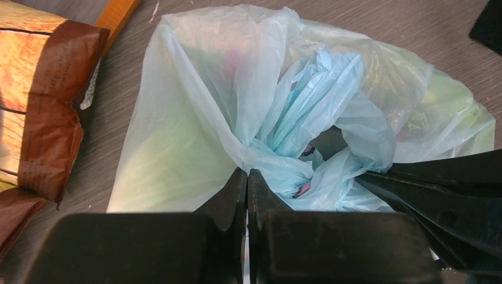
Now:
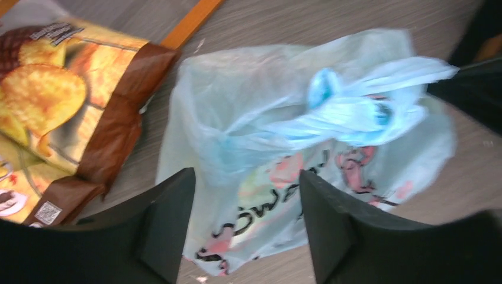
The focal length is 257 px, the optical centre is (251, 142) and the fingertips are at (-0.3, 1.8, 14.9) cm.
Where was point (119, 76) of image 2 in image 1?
[31, 70]
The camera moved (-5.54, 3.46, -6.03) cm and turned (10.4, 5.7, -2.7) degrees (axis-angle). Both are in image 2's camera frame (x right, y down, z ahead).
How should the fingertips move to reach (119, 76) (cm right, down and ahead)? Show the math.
In image 1: (31, 70)
Lens distortion: small
With the camera's turn undone = (31, 70) rotated by (-10.4, -5.7, 2.7) degrees = (-4, 103)
Parallax in x = -4 − 119 = -123 px
Pixels from centre = -4 − 251 = -255 px
Depth = (focal length × move right − pixels from centre × move ahead) ÷ parallax = (257 × (-5.54) − (-255) × (-6.03)) ÷ (-123) = (-1423.78 − 1537.65) ÷ (-123) = -2961.43 ÷ (-123) = 24.1 cm
Right of the camera ≈ -12.5 cm
Down from the camera ≈ -6.3 cm
From the fingertips = (right, down, depth) − fingertips = (-12.5, -6.3, 24.1) − (-0.3, 1.8, 14.9) = (-12.2, -8.1, 9.2) cm
Between the fingers? no
